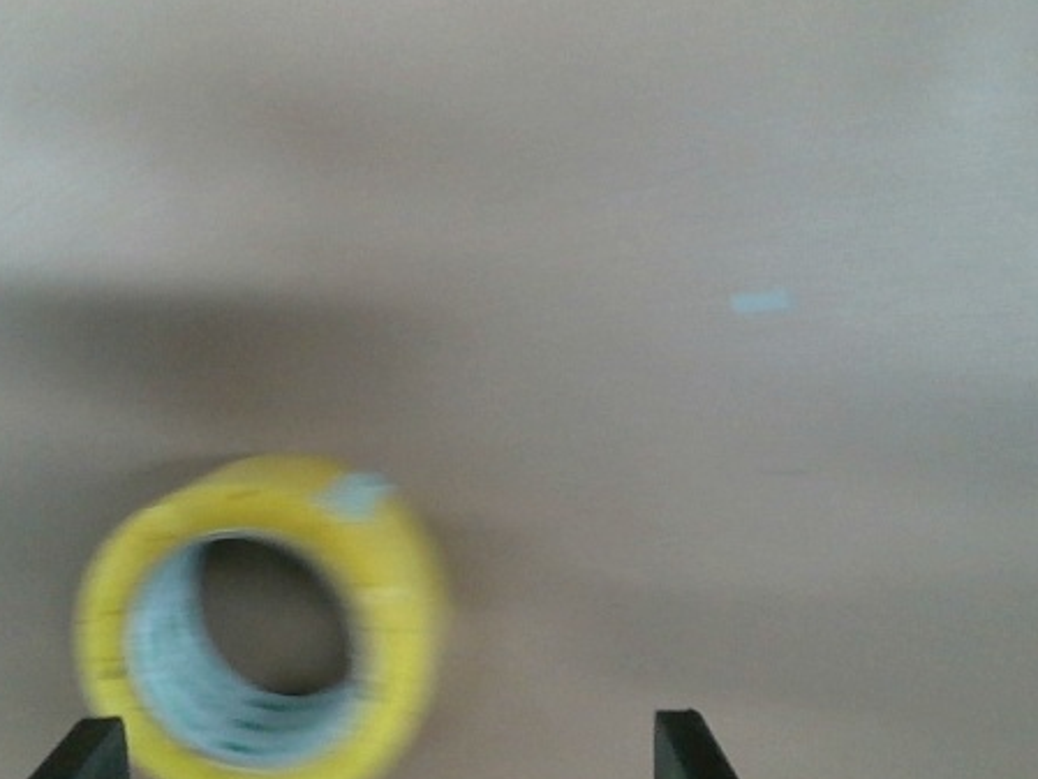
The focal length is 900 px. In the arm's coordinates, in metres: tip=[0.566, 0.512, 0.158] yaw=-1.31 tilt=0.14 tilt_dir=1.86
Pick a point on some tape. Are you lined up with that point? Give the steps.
Tape: at (234, 745)
Going straight down, the gripper lands at: (479, 521)
Offset right in the image ≈ -0.074 m
Offset up in the image ≈ -0.064 m
Image right, in the arm's axes = (cos(yaw), sin(yaw)) = (cos(-1.31), sin(-1.31)) = (0.258, -0.966)
Image up, in the arm's axes = (-sin(yaw), cos(yaw)) = (0.966, 0.258)
Move = offset right × image right + offset up × image up = -0.074 × (0.258, -0.966) + (-0.064) × (0.966, 0.258) = (-0.081, 0.055) m
Goal = tip + move = (0.566, 0.512) + (-0.081, 0.055) = (0.485, 0.567) m
Length of the move = √((-0.081)² + 0.055²) = 0.098 m
Lined up (within 0.02 m)? 0.098 ≥ 0.02, so no
